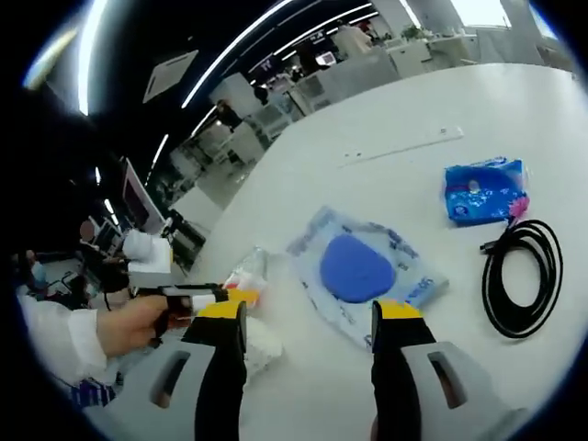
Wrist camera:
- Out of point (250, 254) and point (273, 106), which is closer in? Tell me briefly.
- point (250, 254)
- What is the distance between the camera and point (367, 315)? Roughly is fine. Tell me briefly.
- Around 7 in.
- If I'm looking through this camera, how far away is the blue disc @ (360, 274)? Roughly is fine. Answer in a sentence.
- The blue disc @ (360, 274) sits about 8 in away.
